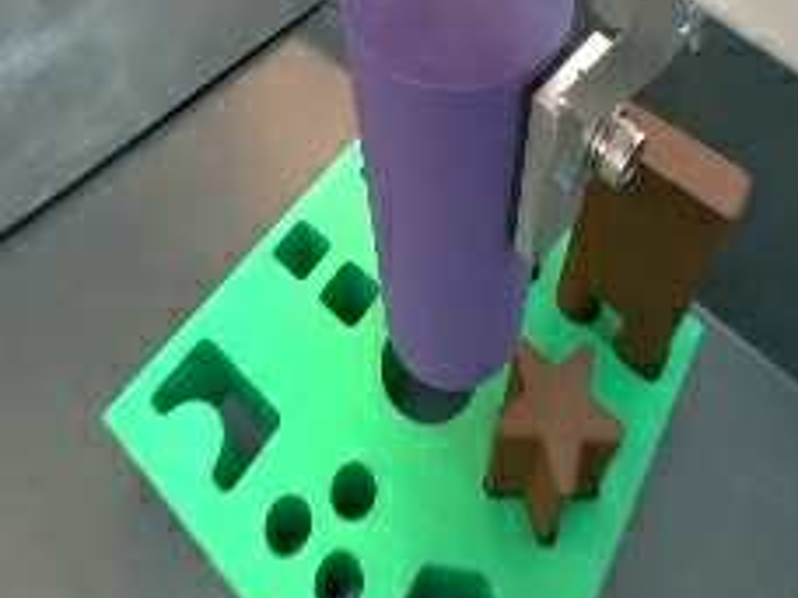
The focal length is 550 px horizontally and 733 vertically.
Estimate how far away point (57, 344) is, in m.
0.35
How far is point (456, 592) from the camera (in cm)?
26.8
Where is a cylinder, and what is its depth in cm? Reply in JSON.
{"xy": [453, 12], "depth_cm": 11.8}
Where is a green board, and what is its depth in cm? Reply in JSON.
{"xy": [323, 498], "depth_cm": 25.8}
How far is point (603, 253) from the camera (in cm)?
26.6
